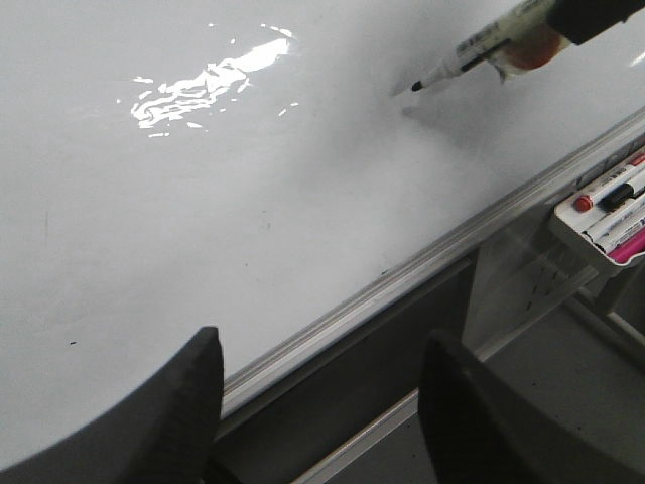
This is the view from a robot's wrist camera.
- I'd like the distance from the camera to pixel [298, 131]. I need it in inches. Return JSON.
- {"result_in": 11.1}
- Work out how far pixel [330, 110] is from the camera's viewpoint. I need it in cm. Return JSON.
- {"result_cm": 28.7}
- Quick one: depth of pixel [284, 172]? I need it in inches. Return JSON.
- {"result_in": 11.2}
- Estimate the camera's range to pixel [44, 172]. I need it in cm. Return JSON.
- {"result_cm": 23.6}
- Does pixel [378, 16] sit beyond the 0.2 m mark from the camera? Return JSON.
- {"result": true}
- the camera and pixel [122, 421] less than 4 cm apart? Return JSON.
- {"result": false}
